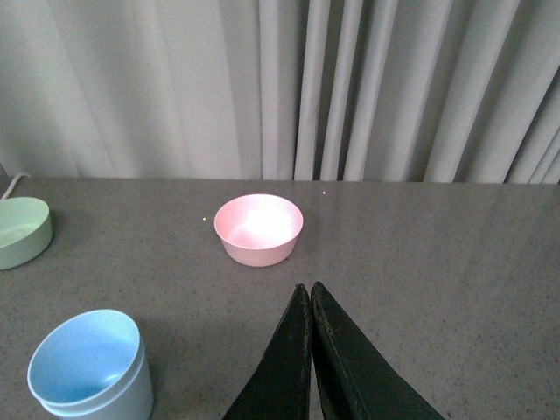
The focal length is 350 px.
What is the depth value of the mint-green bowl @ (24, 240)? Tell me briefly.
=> 45.2 centimetres.
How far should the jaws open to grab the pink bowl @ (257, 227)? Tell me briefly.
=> About 11.5 centimetres.
